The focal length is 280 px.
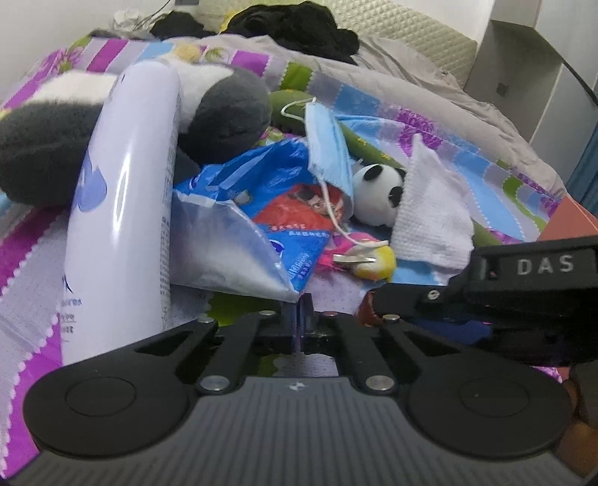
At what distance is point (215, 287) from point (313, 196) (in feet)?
0.327

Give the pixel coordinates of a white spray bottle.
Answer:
(123, 209)

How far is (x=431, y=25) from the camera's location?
1.237 m

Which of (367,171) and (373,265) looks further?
(367,171)

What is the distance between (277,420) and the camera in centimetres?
4.8

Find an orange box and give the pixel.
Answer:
[568, 224]

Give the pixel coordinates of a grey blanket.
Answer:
[411,82]

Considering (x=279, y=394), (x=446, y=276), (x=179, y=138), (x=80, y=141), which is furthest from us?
(x=446, y=276)

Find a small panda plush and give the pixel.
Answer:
[378, 190]

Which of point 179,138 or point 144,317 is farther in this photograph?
point 179,138

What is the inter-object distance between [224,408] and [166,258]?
9.5cm

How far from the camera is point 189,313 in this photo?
0.154 meters

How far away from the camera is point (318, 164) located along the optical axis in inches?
8.31

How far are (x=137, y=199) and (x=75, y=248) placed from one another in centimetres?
3.9

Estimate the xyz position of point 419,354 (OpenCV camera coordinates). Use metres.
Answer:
(0.035, 0.034, 0.069)

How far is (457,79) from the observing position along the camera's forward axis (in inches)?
56.96

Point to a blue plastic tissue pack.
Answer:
(254, 209)

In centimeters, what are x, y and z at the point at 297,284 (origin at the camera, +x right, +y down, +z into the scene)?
(0.0, 2.8, 15.1)

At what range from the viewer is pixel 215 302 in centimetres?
16.4

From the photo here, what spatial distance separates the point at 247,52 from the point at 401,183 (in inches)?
14.97

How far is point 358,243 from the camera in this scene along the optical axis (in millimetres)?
198

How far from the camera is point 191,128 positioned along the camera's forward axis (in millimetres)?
203

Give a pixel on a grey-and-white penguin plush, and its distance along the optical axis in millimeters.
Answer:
[224, 116], 213 millimeters
